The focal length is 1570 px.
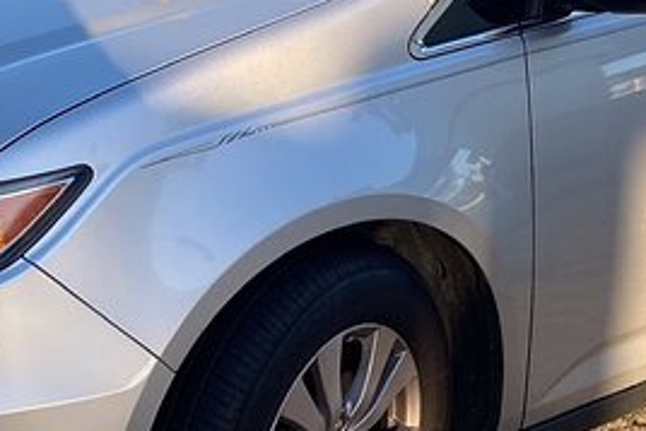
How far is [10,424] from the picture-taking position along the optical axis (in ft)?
7.80

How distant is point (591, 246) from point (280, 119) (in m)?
0.87

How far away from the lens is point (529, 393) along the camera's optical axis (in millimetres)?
3279

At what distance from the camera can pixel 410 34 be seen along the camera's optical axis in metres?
2.92

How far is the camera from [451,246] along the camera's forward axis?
3012 mm

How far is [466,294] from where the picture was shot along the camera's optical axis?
10.3ft

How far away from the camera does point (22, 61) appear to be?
2679mm

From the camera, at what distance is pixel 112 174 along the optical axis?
97.4 inches

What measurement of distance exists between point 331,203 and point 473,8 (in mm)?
590

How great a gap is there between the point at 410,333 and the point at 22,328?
0.84 m

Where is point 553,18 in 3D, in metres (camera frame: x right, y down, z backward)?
(0.46, -0.40, -3.15)

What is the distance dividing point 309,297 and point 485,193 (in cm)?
47

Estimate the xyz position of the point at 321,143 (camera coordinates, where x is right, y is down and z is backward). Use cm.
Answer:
(0, -13, -273)

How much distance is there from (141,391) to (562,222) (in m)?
1.05

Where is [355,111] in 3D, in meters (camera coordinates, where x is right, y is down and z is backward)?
(0.06, -0.18, -2.80)

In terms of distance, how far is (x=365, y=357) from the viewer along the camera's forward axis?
2909mm

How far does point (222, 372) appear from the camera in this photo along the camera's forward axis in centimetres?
261
